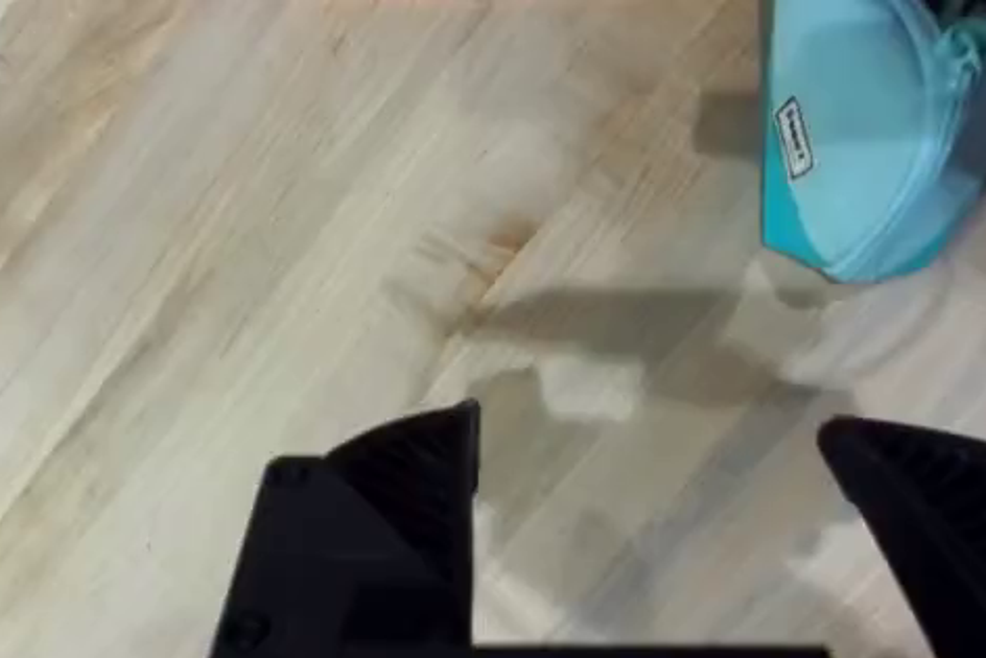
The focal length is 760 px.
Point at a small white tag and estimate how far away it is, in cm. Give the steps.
Location: (794, 143)
Endpoints: (785, 102), (804, 175)
Span in pixels = √((804 − 785)² + (175 − 102)²) = 75 px
Actual span ≈ 3.3 cm
Depth = focal length × actual span / span in pixels = 760 × 3.3 / 75 = 33.4 cm
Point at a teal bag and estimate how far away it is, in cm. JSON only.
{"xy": [901, 84], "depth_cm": 28.5}
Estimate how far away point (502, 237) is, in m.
0.393
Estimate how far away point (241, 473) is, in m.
0.419
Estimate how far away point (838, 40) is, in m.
0.304
